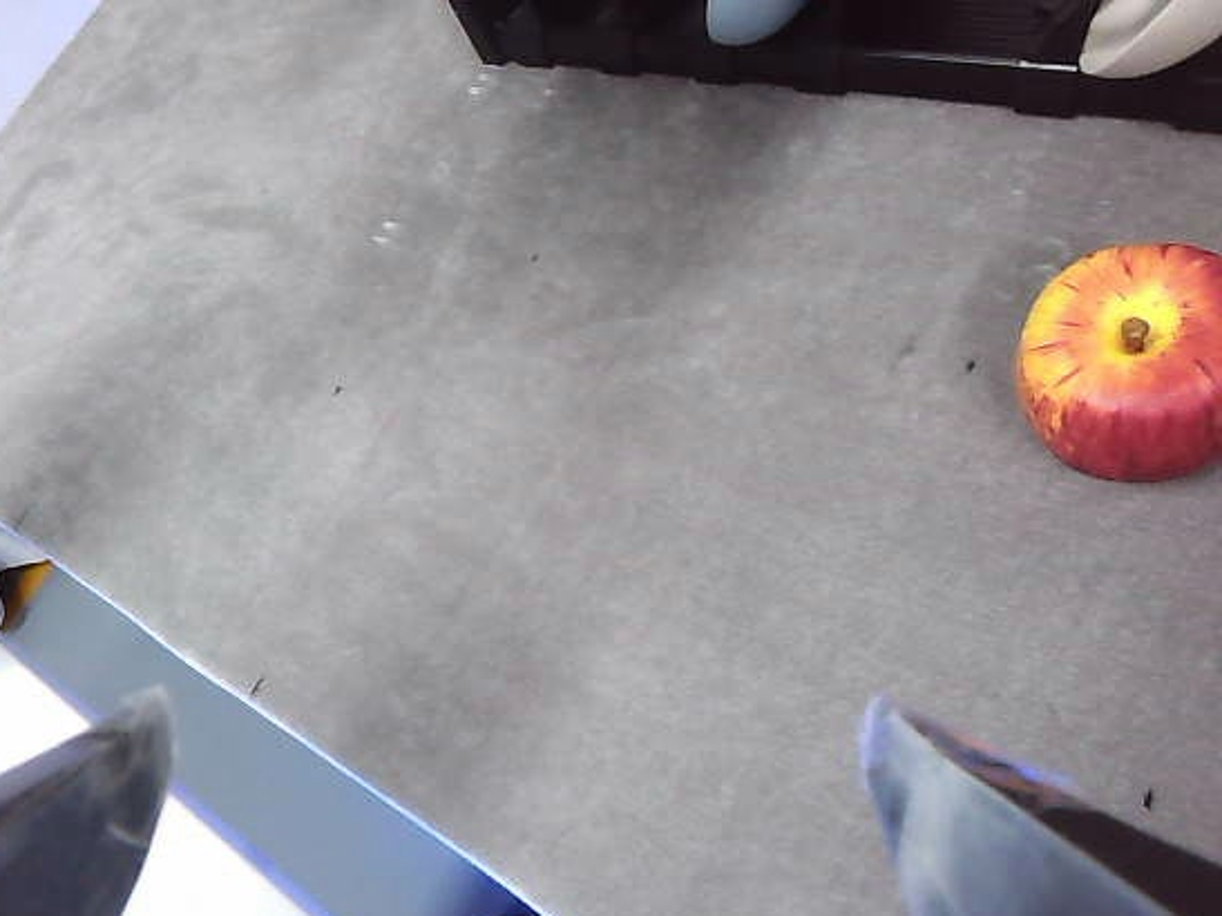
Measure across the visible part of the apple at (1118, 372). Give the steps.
Real size ~ 7.2 cm
Endpoints: (1118, 246), (1118, 481)
Size in the image = 481 - 246 = 235 px
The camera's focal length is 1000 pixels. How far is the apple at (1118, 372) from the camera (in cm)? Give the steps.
Depth = focal length * real size / size in the image = 1000 * 7.2 / 235 = 30.6 cm
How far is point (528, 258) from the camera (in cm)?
50.9
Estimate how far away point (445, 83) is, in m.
0.600
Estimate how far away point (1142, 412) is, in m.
0.295
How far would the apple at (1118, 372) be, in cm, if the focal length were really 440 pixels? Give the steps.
Depth = focal length * real size / size in the image = 440 * 7.2 / 235 = 13.5 cm
